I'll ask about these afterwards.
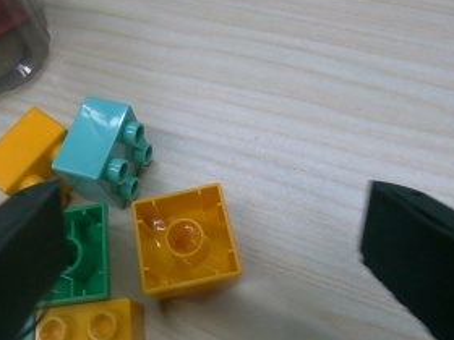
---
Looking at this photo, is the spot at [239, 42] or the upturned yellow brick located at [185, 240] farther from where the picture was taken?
spot at [239, 42]
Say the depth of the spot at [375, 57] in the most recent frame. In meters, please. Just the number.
0.175
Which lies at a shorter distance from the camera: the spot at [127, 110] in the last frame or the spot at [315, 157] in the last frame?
spot at [127, 110] in the last frame
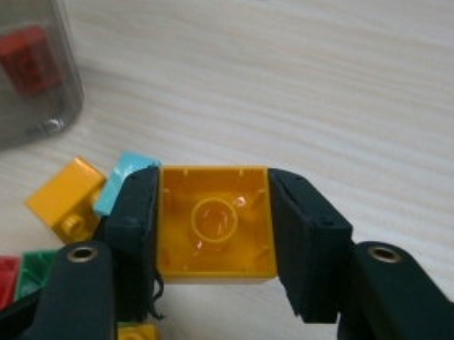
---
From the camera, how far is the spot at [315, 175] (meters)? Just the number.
0.195
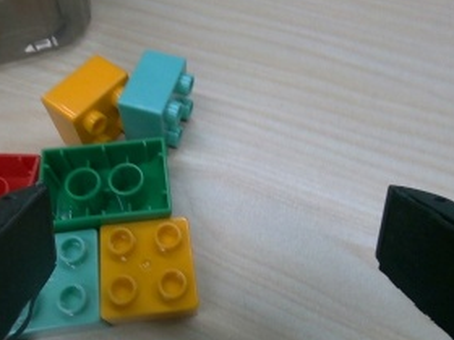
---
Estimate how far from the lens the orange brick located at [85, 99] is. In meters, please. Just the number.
0.134
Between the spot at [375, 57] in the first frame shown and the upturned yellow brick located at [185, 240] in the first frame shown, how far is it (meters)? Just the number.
0.126
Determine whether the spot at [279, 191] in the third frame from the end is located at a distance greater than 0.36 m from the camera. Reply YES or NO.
NO.
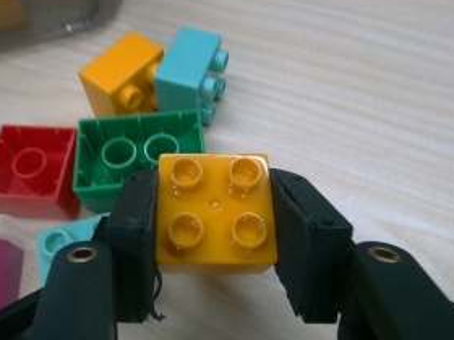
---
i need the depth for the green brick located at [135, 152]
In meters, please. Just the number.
0.128
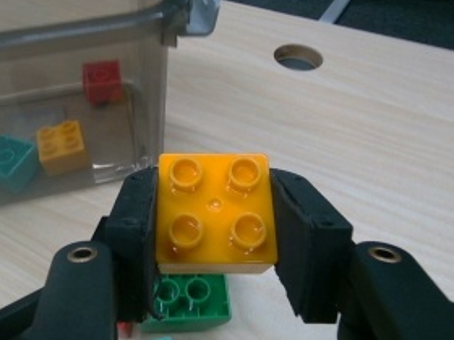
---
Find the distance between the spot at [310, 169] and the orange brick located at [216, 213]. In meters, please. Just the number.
0.193
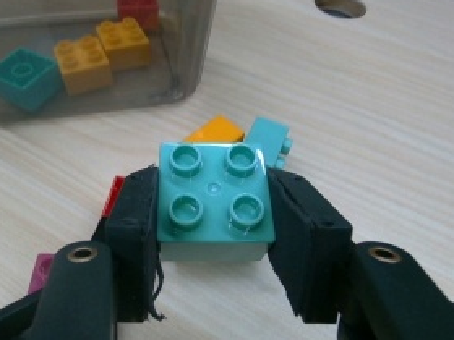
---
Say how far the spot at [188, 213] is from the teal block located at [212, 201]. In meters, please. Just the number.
0.008
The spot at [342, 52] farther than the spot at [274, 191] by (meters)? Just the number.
0.212
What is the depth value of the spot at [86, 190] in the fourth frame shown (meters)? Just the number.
0.117
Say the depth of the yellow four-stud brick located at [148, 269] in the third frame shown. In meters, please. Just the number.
0.115
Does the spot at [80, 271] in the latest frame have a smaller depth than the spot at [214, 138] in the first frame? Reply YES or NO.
YES.
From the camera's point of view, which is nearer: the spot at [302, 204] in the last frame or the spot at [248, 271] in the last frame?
spot at [302, 204] in the last frame
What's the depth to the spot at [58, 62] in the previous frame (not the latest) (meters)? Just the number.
0.156
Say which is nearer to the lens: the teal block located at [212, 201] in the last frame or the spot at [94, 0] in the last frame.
teal block located at [212, 201] in the last frame
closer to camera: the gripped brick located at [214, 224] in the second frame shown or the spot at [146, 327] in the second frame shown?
gripped brick located at [214, 224] in the second frame shown
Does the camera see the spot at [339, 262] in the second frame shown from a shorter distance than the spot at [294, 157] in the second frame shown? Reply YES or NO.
YES.
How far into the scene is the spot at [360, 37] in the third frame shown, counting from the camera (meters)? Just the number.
0.213
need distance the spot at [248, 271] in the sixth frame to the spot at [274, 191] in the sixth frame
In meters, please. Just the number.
0.094
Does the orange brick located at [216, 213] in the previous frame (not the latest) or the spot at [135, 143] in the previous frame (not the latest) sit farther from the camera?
spot at [135, 143] in the previous frame (not the latest)
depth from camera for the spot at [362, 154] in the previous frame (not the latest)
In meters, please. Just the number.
0.291
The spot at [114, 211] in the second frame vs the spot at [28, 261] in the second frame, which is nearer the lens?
spot at [114, 211] in the second frame
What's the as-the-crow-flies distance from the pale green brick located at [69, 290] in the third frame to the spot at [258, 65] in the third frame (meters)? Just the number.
0.146
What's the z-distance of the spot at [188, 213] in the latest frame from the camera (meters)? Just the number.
0.096
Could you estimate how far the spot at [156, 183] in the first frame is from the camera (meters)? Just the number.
0.149
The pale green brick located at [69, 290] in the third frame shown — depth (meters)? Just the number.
0.108
